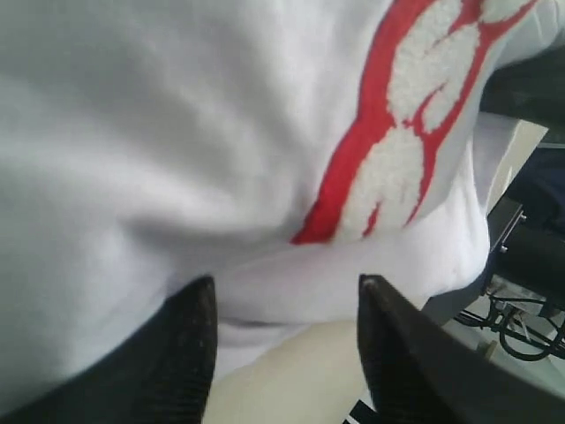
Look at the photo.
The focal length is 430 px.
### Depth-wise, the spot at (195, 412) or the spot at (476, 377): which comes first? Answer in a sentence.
For the spot at (195, 412) versus the spot at (476, 377), closer to the camera is the spot at (476, 377).

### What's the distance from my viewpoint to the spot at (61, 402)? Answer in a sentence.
The spot at (61, 402) lies at roughly 6.4 centimeters from the camera.

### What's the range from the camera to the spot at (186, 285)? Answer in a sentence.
The spot at (186, 285) appears at a camera distance of 11.0 centimeters.

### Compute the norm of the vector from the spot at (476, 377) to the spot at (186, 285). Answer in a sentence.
The spot at (476, 377) and the spot at (186, 285) are 6.8 centimeters apart.

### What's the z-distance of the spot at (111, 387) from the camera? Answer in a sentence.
Measured from the camera, the spot at (111, 387) is 6.8 centimeters away.

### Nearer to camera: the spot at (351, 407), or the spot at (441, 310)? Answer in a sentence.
Of the spot at (351, 407) and the spot at (441, 310), the lower depth value goes to the spot at (351, 407).

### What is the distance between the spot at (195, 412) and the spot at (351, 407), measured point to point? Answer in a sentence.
Between the spot at (195, 412) and the spot at (351, 407), the distance is 29.1 centimeters.

